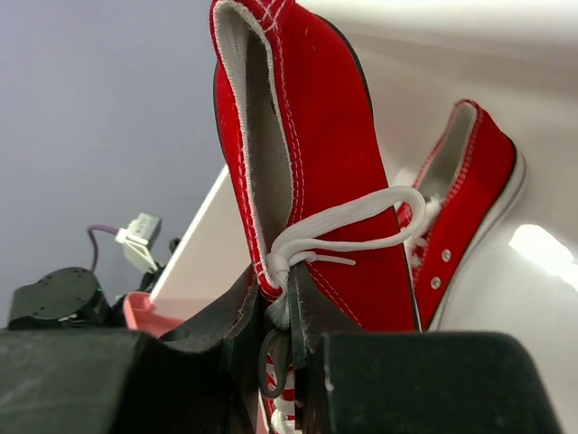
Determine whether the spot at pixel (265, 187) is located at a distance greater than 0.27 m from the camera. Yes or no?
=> no
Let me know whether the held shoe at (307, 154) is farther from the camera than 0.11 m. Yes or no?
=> yes
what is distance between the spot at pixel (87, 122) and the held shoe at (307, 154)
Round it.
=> 0.51 m
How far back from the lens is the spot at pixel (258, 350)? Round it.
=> 0.11 m
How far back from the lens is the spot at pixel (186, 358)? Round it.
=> 0.04 m
